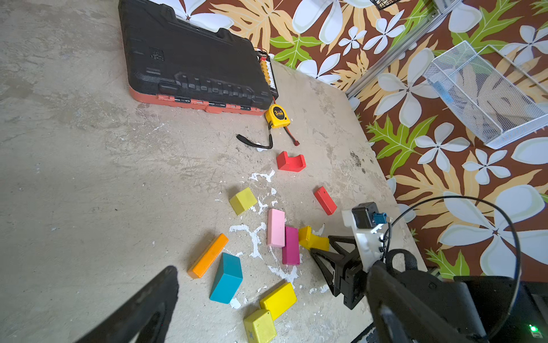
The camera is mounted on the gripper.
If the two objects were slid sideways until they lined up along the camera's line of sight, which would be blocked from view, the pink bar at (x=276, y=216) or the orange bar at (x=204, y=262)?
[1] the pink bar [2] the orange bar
1
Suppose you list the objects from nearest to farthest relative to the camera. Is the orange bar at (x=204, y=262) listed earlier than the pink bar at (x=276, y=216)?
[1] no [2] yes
2
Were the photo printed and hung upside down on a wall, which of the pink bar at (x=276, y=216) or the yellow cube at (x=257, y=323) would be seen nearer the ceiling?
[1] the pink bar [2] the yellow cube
2
